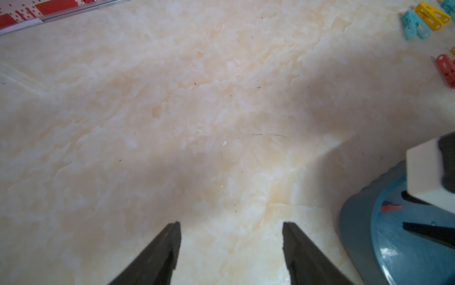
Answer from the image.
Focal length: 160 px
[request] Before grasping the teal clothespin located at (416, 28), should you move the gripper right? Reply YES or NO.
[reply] YES
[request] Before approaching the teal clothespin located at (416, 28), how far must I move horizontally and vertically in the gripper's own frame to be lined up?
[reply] Go 0.325 m right and 0.126 m up.
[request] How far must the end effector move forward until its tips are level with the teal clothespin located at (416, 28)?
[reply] Around 0.267 m forward.
